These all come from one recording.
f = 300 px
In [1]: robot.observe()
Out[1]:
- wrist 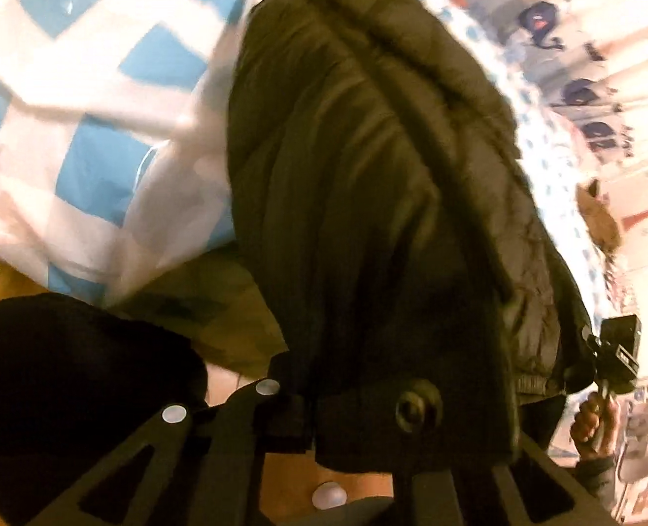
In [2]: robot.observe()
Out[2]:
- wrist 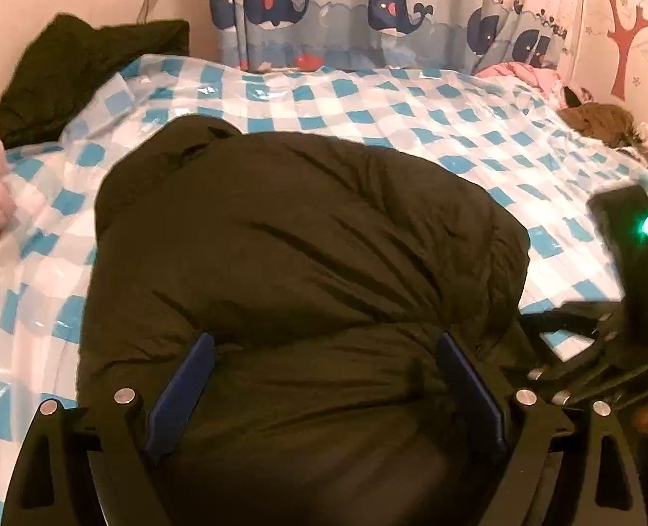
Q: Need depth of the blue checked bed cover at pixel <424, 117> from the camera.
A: 24.5 inches.
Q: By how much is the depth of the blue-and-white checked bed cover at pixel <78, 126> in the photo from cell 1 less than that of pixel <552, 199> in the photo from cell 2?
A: 12.1 inches.
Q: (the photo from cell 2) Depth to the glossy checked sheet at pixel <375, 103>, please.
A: 25.0 inches.
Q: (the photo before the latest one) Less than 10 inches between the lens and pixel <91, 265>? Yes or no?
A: Yes.
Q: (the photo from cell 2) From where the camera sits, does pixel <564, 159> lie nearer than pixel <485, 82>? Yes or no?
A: Yes.
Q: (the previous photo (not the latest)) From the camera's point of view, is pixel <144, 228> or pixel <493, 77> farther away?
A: Pixel <493, 77>.
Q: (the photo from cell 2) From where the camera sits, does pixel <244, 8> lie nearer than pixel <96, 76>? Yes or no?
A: No.
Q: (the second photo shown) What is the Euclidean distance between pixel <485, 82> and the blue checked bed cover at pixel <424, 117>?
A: 16.9 inches.
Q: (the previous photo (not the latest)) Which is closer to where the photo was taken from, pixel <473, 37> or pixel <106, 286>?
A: Pixel <106, 286>.
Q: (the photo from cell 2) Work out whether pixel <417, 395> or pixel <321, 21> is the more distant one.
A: Pixel <321, 21>.
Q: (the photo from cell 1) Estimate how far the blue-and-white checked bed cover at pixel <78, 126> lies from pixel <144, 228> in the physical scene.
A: 3.1 inches.
